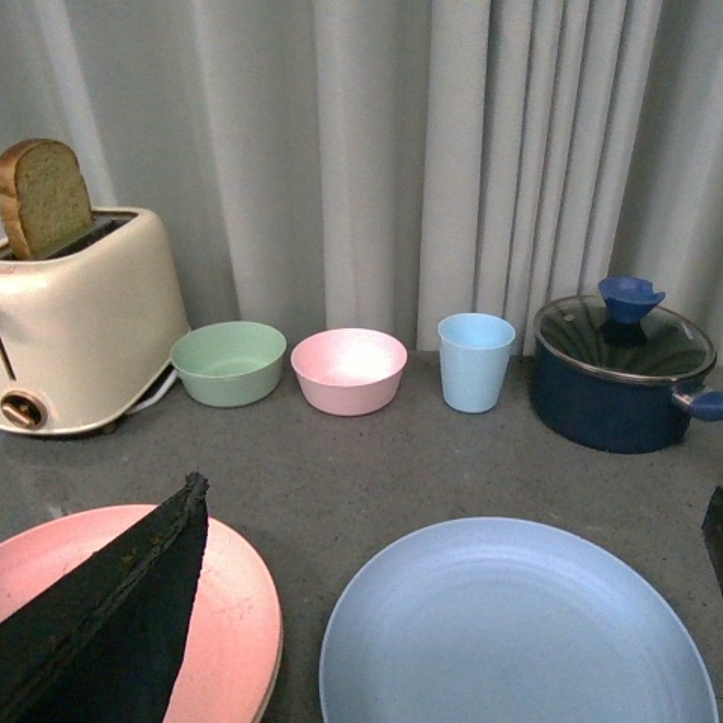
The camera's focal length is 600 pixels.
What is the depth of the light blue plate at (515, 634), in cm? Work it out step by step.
Real span: about 21.6 cm
Edge pixels: (329, 619), (680, 619)
Apparent span = 680 - 329 = 351 px
Depth = focal length * real span / apparent span = 600 * 21.6 / 351 = 36.9 cm
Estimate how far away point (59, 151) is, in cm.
55.2
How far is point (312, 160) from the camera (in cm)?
62.9
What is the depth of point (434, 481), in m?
0.516
